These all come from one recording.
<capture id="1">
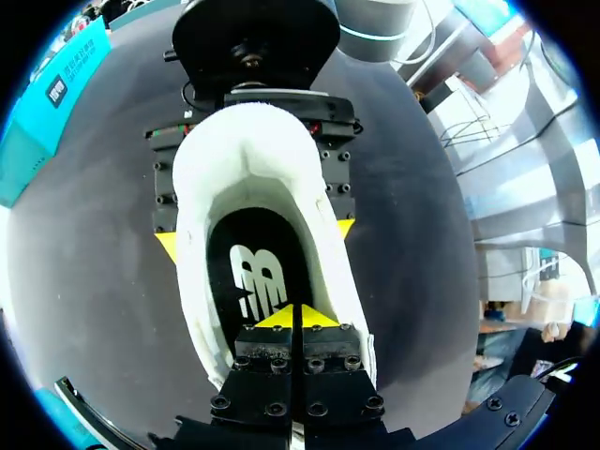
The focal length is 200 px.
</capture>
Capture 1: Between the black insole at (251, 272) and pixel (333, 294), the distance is 5.1 cm.
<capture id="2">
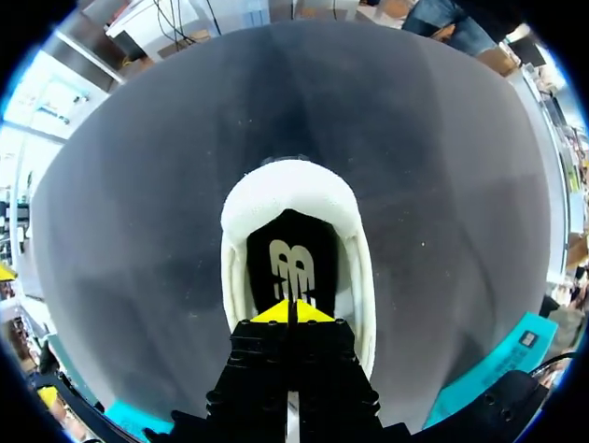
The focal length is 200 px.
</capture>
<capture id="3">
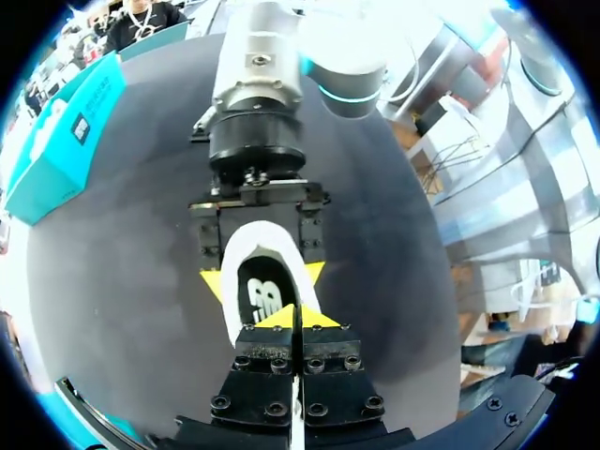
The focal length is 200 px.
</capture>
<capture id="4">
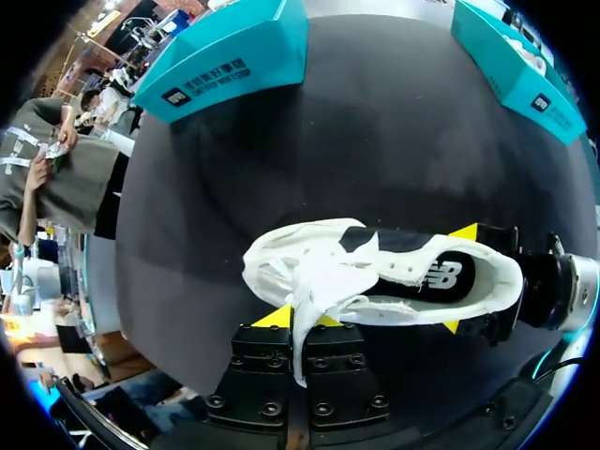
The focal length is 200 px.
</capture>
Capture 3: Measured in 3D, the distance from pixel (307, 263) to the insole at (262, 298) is 5.5 cm.
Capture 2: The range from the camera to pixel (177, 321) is 17.6 cm.
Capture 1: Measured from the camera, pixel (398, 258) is 19.1 cm away.
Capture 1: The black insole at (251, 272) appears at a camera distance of 11.2 cm.
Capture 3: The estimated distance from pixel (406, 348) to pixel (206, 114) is 42.0 cm.
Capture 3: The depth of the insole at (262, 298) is 18.1 cm.
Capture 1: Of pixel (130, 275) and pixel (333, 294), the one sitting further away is pixel (130, 275).
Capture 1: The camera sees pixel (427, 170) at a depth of 22.8 cm.
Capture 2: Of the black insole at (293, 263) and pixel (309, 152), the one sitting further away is pixel (309, 152).
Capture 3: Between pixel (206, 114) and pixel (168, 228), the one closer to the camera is pixel (206, 114).
